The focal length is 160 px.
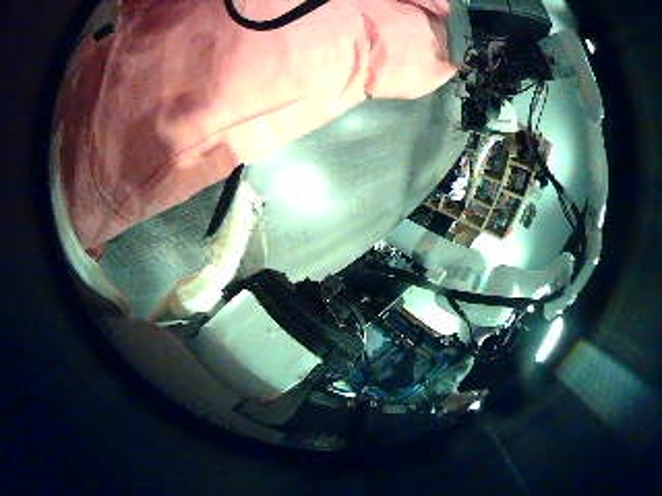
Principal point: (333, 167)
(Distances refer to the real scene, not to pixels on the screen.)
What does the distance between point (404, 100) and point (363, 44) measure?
0.11m

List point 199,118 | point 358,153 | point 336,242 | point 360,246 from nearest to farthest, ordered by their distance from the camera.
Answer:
point 199,118, point 358,153, point 336,242, point 360,246

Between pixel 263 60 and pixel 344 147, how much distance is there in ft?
0.36

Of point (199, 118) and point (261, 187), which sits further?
point (261, 187)

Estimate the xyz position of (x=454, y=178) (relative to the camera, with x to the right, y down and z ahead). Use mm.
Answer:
(1262, 120, 1380)

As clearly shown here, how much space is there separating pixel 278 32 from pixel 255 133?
2.77 inches

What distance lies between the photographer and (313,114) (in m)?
0.12

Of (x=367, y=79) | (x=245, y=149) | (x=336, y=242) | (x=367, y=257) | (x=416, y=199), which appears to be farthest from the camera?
(x=367, y=257)

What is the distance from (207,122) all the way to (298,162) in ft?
0.26

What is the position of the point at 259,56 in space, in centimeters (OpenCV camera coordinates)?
(-4.6, -6.8, 7.8)

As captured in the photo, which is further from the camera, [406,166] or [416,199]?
[416,199]

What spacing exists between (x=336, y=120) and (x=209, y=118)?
10.5cm

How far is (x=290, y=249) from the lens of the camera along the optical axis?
15.9 centimetres

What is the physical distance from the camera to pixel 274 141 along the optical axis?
0.10 m

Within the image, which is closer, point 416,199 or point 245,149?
point 245,149

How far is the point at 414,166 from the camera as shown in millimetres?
276

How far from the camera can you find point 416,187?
12.35 inches

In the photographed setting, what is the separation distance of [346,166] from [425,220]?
2.28 metres

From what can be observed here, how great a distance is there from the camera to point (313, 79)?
4.17 inches

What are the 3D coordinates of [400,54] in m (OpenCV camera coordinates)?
(0.075, -0.127, 0.143)

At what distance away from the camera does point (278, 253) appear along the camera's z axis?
0.15 metres

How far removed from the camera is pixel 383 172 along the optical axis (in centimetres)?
21.8

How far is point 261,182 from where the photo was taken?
12.1cm
